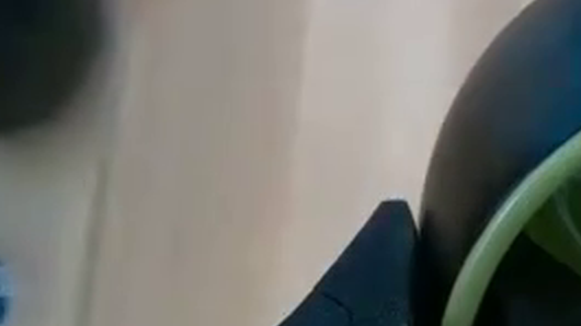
distance camera to the spot at (204, 147) (cm) ... 46.6
depth of the spot at (255, 226) (cm) ... 44.3
the spot at (522, 182) distance to camera (cm) ... 7.4
viewer distance to the spot at (90, 49) (cm) ... 29.5
the spot at (69, 156) range from camera (cm) ... 31.8
the spot at (117, 71) depth value (cm) ... 32.9
line length the spot at (90, 49) to the spot at (522, 182) (cm) ... 25.0
camera-to-spot at (126, 18) distance (cm) ... 33.8
